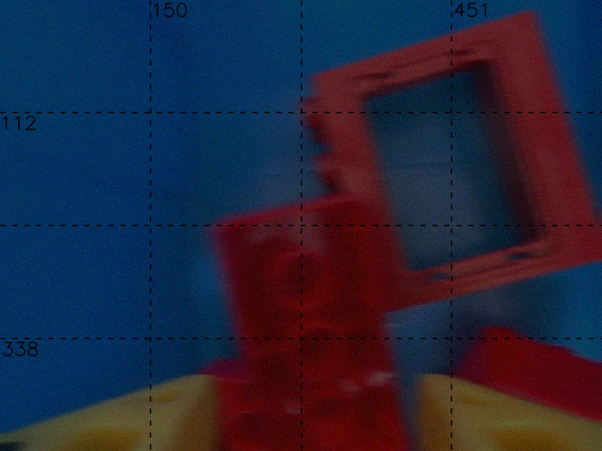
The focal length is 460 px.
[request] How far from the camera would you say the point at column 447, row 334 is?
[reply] 13.9 cm
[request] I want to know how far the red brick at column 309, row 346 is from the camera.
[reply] 9.6 cm
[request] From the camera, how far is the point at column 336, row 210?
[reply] 9.5 cm
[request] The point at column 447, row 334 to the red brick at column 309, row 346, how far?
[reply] 6.2 cm
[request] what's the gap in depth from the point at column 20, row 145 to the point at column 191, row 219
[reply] 6.8 cm
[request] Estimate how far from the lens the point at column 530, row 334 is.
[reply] 13.6 cm
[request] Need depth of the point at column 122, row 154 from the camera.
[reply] 11.5 cm
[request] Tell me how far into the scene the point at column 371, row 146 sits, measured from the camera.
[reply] 11.6 cm
